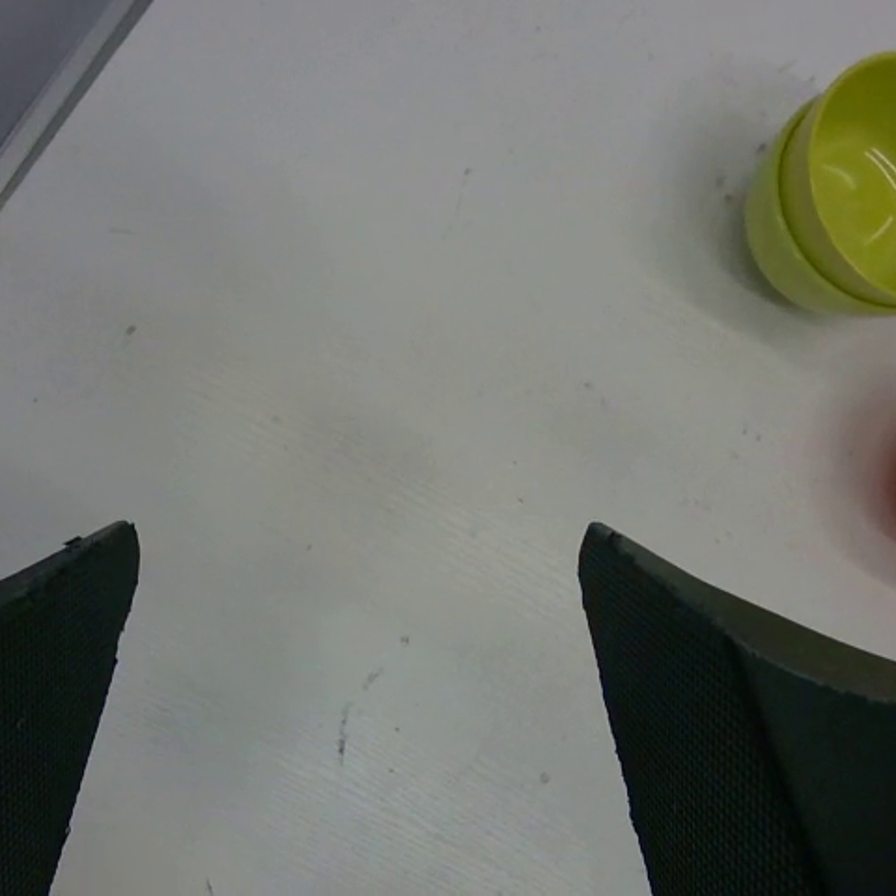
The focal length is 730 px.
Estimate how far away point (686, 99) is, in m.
0.39
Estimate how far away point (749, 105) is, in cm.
39.6
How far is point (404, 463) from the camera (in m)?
0.35
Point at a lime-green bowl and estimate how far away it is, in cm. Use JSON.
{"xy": [878, 172], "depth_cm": 36.0}
